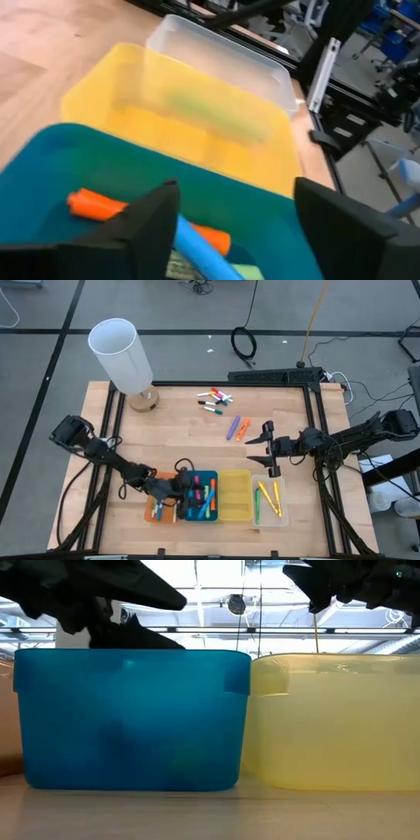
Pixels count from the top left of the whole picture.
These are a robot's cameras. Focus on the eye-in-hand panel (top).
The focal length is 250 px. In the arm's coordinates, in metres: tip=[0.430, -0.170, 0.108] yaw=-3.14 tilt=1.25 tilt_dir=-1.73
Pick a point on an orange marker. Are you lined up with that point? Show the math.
Orange marker: pixel (96, 205)
Spot straight below the gripper: (158, 278)
Gap right in the picture ≈ -0.055 m
Gap up in the picture ≈ 0.033 m
Picture right, in the arm's axes = (cos(yaw), sin(yaw)) = (cos(-3.14), sin(-3.14)) = (-1.000, -0.002)
Picture up, in the arm's axes = (-sin(yaw), cos(yaw)) = (0.002, -1.000)
Move = gap right * picture right + gap up * picture up = -0.055 * (-1.000, -0.002) + 0.033 * (0.002, -1.000) = (0.055, -0.033) m
New position = tip + move = (0.430, -0.170) + (0.055, -0.033) = (0.485, -0.203) m
Length of the move = sqrt(0.055^2 + (-0.033)^2) = 0.064 m
Lined up (within 0.02 m)? 0.064 >= 0.02, so no
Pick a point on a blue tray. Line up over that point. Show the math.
Blue tray: pixel (30, 179)
Spot straight below the gripper: (158, 278)
Gap right in the picture ≈ -0.096 m
Gap up in the picture ≈ 0.030 m
Picture right, in the arm's axes = (cos(yaw), sin(yaw)) = (cos(-3.14), sin(-3.14)) = (-1.000, -0.002)
Picture up, in the arm's axes = (-sin(yaw), cos(yaw)) = (0.002, -1.000)
Move = gap right * picture right + gap up * picture up = -0.096 * (-1.000, -0.002) + 0.030 * (0.002, -1.000) = (0.096, -0.030) m
New position = tip + move = (0.430, -0.170) + (0.096, -0.030) = (0.526, -0.200) m
Length of the move = sqrt(0.096^2 + (-0.030)^2) = 0.101 m
Lined up to begin with (within 0.02 m)? 0.101 >= 0.02, so no
